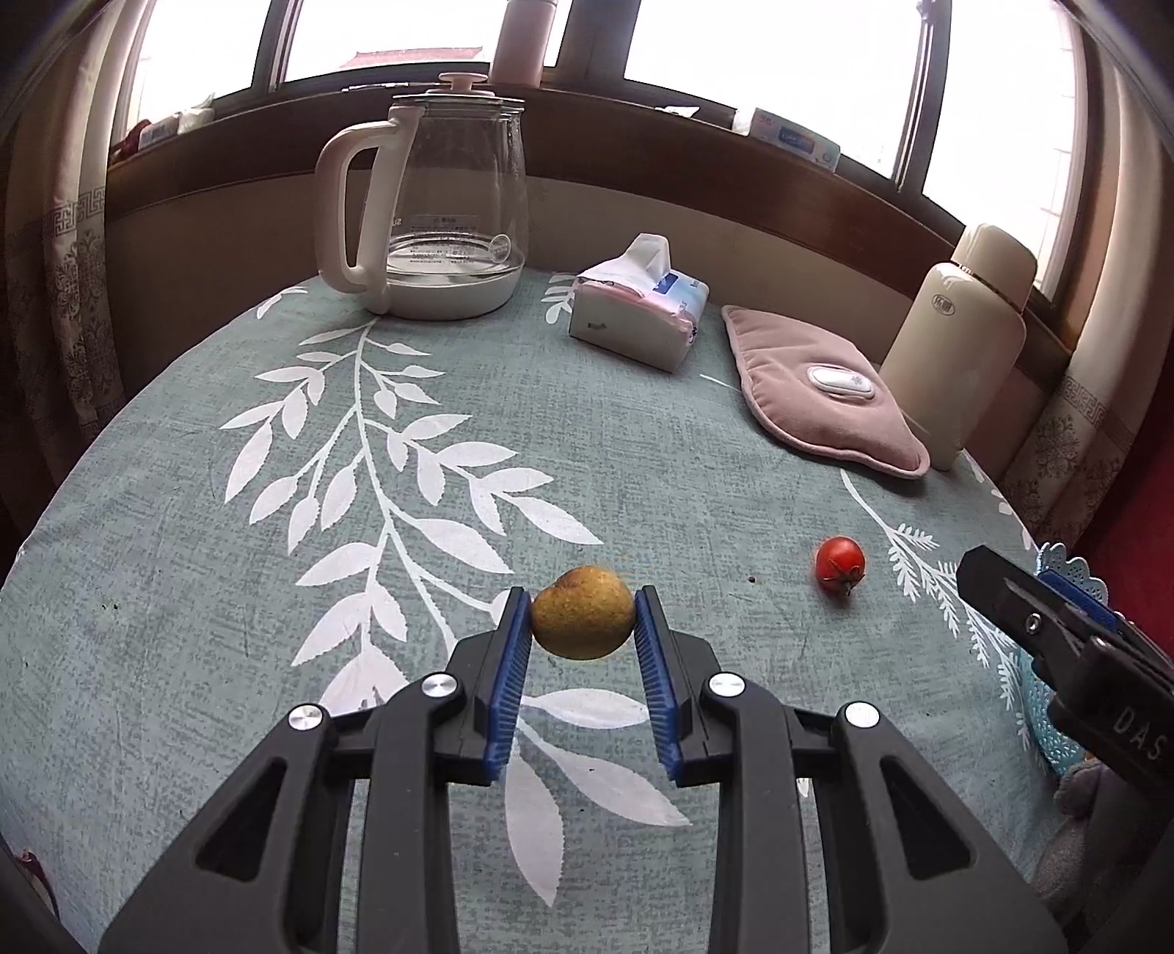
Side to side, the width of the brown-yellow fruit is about 2.7 centimeters.
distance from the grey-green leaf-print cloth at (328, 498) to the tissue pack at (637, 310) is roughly 24.7 centimeters
